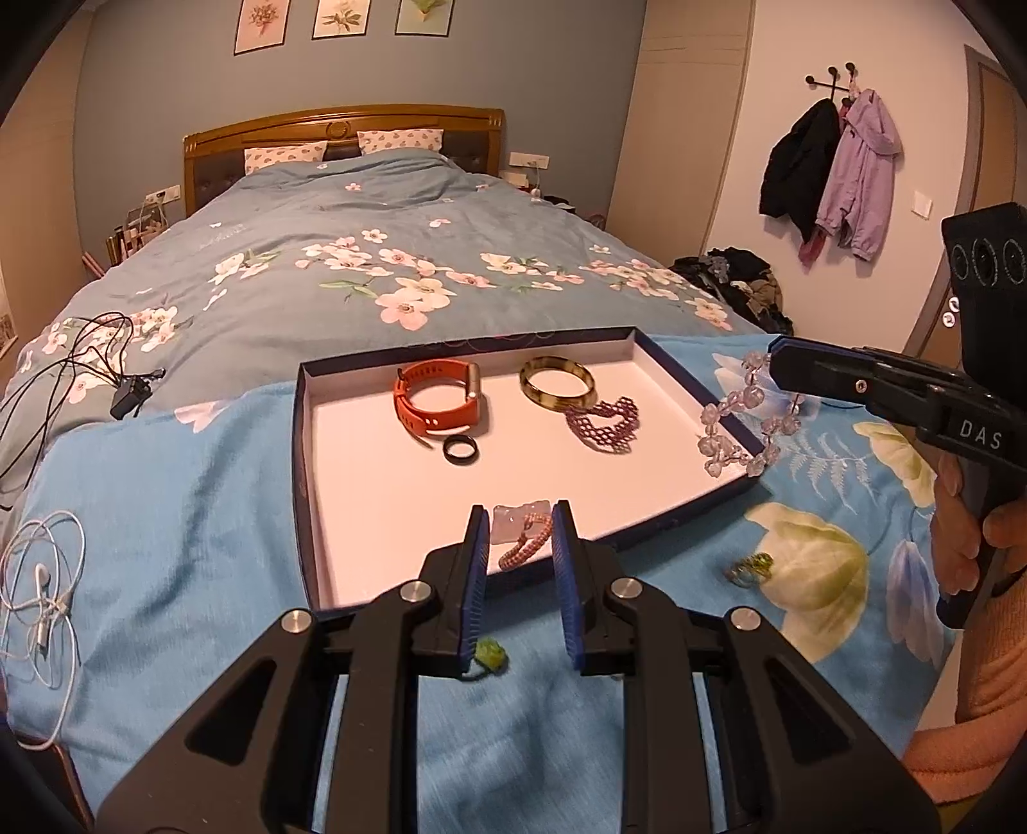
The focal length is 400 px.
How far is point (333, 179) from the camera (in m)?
1.353
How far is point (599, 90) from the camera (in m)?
1.830
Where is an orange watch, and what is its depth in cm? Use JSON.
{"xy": [418, 421], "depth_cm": 24.5}
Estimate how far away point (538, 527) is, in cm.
13.5
